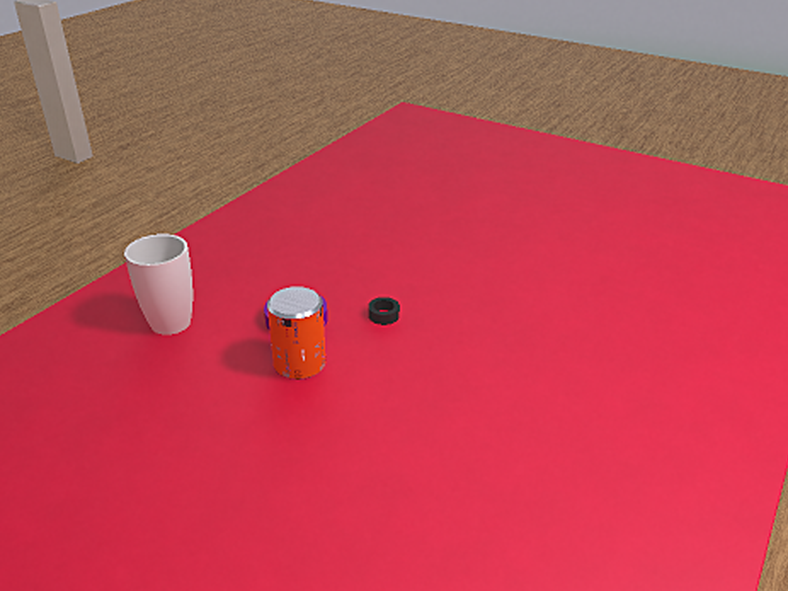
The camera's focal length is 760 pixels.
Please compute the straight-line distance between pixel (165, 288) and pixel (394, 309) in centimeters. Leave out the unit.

33.6

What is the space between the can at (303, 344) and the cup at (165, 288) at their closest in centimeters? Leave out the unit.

14.8

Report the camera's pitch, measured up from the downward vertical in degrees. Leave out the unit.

56

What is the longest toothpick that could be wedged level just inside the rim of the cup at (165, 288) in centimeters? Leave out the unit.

7.9

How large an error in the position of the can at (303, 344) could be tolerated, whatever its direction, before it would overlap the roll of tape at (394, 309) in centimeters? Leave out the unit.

10.8

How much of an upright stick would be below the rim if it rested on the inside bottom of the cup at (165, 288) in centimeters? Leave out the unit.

12.4

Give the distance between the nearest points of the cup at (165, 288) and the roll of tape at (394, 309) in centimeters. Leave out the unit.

26.4

